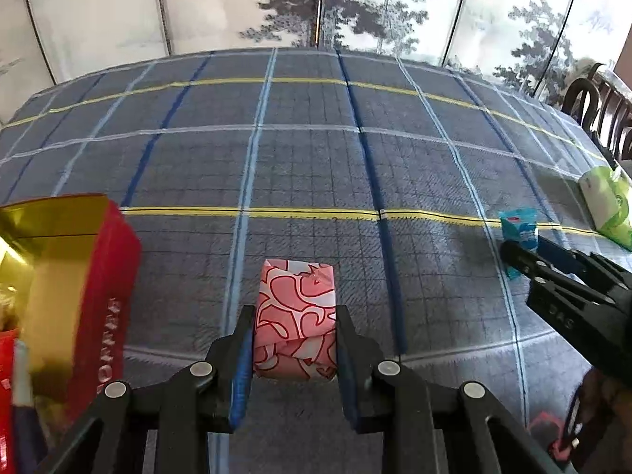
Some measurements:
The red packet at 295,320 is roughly 30 mm across.
